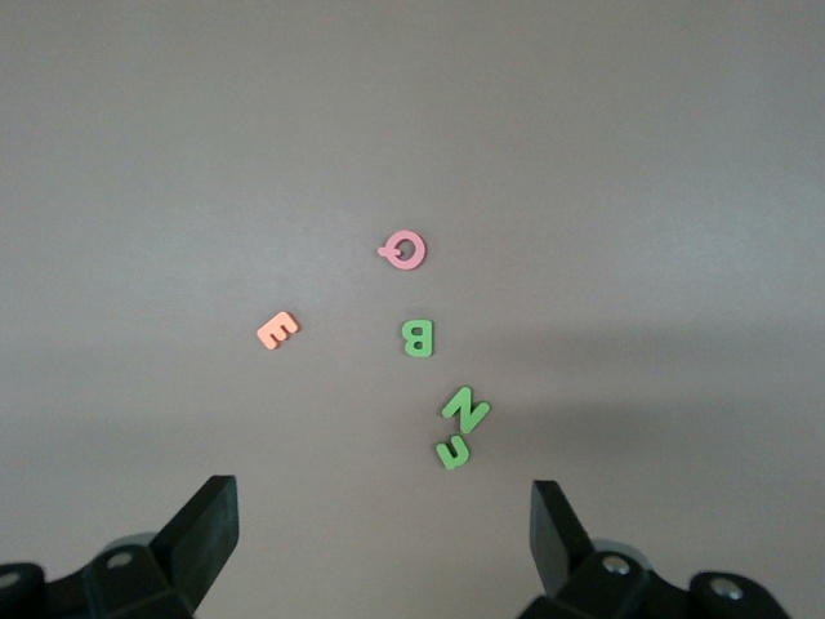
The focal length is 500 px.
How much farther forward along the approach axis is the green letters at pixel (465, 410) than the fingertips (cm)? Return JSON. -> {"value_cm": 25.6}
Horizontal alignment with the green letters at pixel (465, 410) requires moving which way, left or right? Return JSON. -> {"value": "right"}
